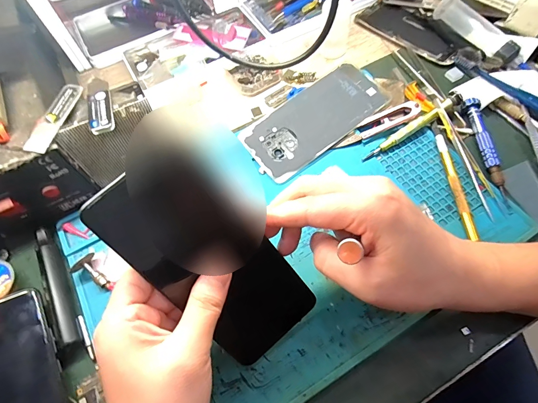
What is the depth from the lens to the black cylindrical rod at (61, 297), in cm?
27.5
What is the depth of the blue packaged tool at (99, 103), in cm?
26.6
